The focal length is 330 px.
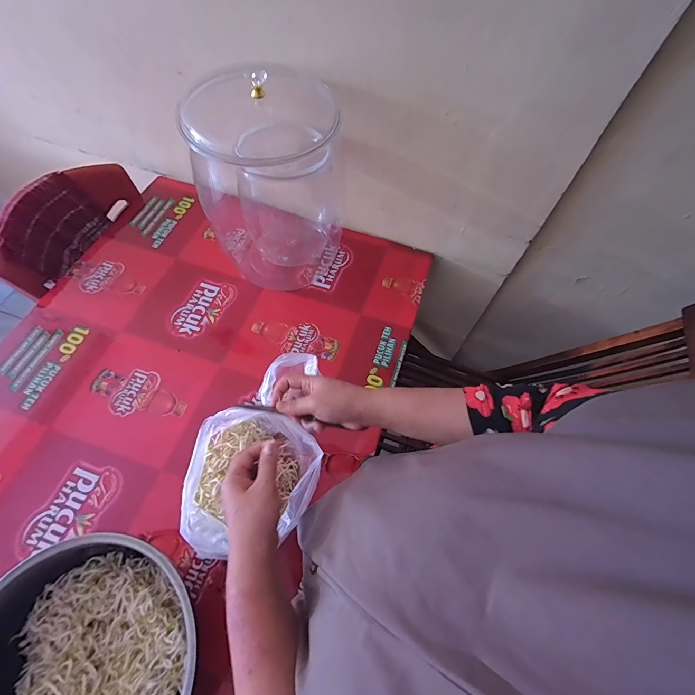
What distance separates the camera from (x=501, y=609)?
0.577ft

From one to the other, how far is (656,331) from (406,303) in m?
0.524

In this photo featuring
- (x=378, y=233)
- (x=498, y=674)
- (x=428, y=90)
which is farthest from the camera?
(x=378, y=233)

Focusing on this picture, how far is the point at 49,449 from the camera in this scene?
613mm

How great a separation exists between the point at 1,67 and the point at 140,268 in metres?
0.617

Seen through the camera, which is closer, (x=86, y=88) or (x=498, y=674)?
(x=498, y=674)

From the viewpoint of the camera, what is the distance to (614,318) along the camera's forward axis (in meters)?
0.840

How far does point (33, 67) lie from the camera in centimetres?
79.2

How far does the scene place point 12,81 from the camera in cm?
84.9

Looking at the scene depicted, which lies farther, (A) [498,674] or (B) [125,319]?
(B) [125,319]

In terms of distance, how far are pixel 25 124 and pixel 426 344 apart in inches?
54.73

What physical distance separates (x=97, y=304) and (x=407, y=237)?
74.1cm

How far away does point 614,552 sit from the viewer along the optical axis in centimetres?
15.7

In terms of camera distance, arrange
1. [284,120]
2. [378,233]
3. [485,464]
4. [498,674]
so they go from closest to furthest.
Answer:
1. [498,674]
2. [485,464]
3. [284,120]
4. [378,233]

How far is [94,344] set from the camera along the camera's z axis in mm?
706

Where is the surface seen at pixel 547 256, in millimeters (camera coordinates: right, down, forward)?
(472, -215, 791)

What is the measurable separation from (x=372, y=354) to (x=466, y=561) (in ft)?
1.743

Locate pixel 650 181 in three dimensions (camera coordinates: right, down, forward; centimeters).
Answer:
(51.0, -27.9, 56.3)

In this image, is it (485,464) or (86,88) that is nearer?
(485,464)

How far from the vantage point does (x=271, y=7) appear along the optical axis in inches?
21.56

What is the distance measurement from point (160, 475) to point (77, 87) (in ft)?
3.032

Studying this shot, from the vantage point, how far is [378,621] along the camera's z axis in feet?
0.693

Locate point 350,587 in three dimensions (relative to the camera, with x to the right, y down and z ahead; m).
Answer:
(0.002, 0.180, 0.252)
